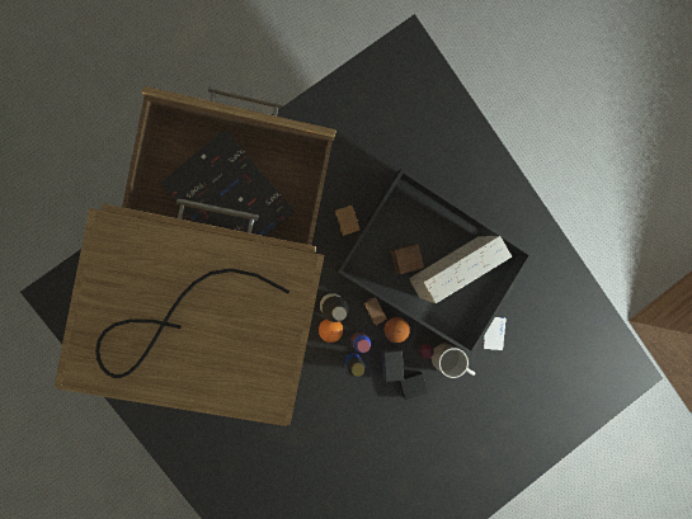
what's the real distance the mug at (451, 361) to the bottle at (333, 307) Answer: Approx. 42 centimetres
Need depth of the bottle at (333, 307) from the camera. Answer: Approx. 138 centimetres
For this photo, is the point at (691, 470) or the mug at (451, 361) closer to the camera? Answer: The mug at (451, 361)
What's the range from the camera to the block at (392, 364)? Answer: Approx. 156 centimetres
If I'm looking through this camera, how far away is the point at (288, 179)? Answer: Approx. 125 centimetres
